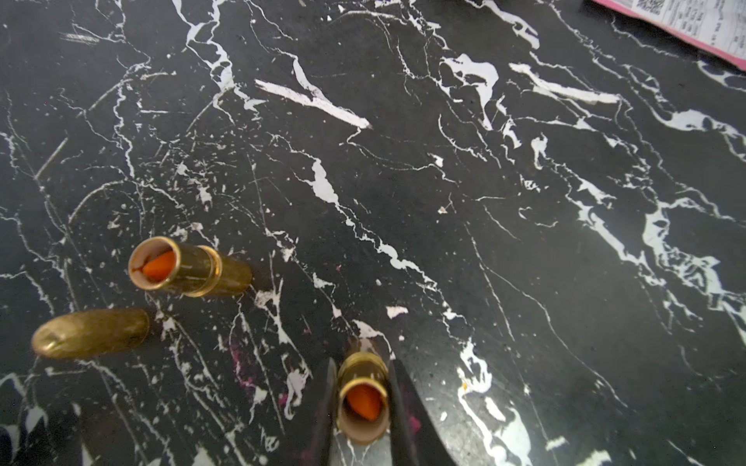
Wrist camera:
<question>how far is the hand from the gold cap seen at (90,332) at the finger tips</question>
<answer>11.4 cm, roughly.</answer>
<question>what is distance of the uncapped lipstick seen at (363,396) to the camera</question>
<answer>Around 8.2 cm.</answer>
